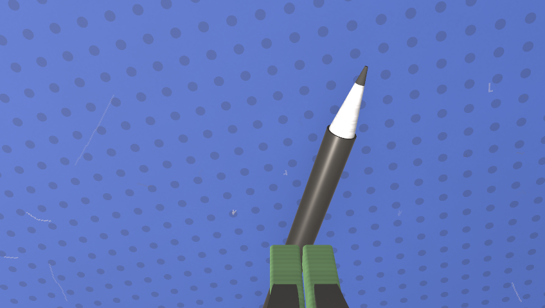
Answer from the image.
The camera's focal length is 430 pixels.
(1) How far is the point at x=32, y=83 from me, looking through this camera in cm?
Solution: 13.5cm.
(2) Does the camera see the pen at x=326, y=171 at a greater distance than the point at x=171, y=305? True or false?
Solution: False.
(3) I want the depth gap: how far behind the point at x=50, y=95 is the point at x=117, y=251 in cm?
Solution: 3.3cm.
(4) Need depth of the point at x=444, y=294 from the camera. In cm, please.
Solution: 18.3cm.
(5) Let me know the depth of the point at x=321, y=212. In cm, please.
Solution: 14.9cm.
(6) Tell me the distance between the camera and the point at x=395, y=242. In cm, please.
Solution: 16.8cm.
